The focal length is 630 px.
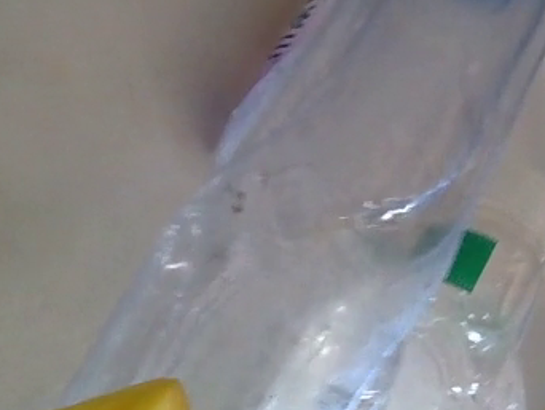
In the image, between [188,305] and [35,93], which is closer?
[35,93]

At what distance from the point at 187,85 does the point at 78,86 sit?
2.4cm

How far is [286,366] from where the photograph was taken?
170mm

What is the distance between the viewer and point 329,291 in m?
0.172

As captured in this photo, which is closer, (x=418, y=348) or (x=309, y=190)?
(x=309, y=190)

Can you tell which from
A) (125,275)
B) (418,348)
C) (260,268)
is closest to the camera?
(125,275)

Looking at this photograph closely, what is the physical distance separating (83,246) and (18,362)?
0.024 m

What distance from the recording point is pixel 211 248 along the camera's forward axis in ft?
0.495

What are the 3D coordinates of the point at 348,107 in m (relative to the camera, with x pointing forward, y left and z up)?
(0.165, -0.020, 0.026)

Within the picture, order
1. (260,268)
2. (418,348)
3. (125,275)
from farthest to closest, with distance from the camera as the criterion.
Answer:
(418,348), (260,268), (125,275)

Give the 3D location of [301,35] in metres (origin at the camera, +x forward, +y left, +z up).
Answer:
(0.154, -0.007, 0.042)

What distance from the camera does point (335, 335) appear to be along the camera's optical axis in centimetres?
17.8

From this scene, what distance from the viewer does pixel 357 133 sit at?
0.167m

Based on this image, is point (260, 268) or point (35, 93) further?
point (260, 268)

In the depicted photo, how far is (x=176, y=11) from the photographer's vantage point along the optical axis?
13.2 centimetres

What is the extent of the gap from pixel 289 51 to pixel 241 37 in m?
0.014

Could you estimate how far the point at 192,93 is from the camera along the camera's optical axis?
0.456ft

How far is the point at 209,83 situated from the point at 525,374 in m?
0.249

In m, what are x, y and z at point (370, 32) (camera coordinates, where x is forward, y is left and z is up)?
(0.167, -0.027, 0.047)

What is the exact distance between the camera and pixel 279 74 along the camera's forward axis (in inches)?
6.01

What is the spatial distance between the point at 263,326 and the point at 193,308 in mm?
21

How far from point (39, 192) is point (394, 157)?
9.5 centimetres

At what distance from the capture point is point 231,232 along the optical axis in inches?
6.05
